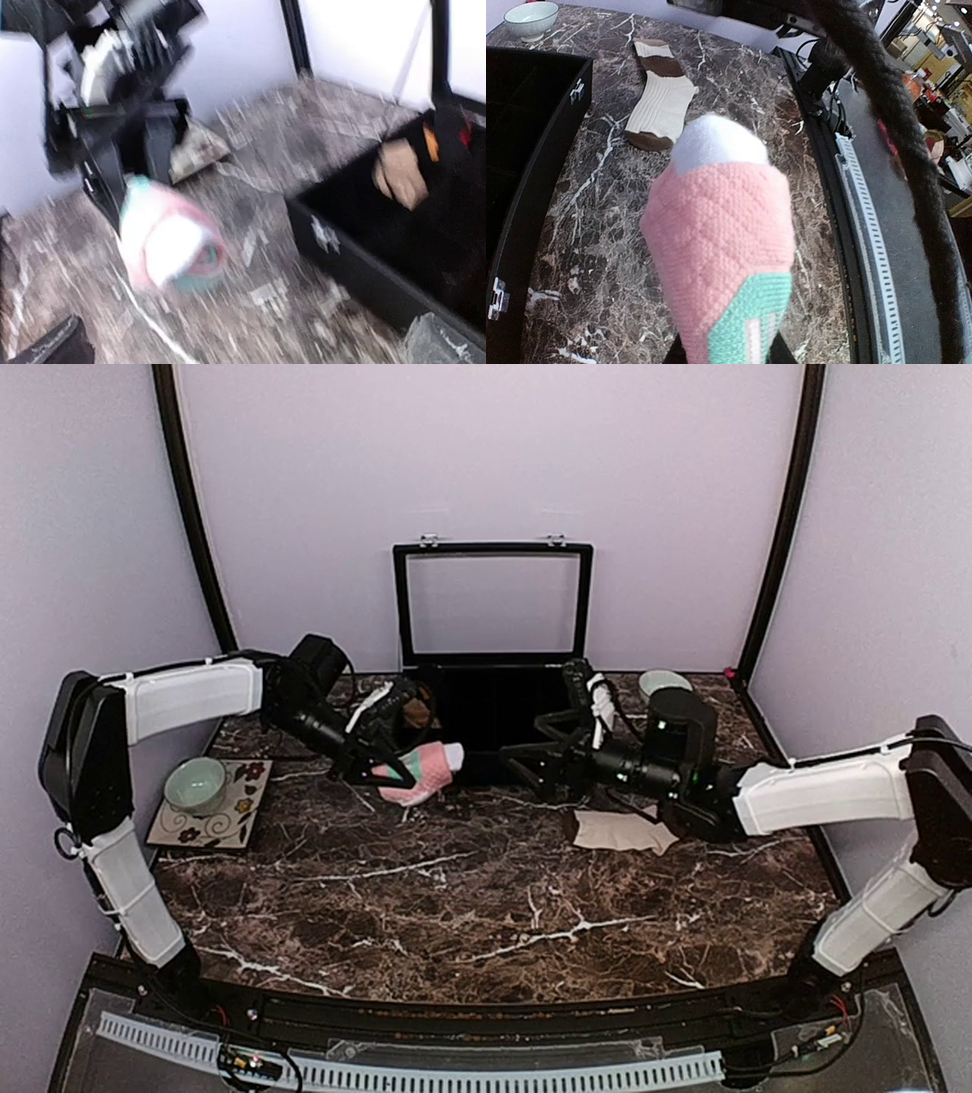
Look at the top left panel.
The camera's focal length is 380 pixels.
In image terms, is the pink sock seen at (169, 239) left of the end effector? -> Yes.
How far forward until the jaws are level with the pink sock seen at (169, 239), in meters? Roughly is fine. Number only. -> 0.07
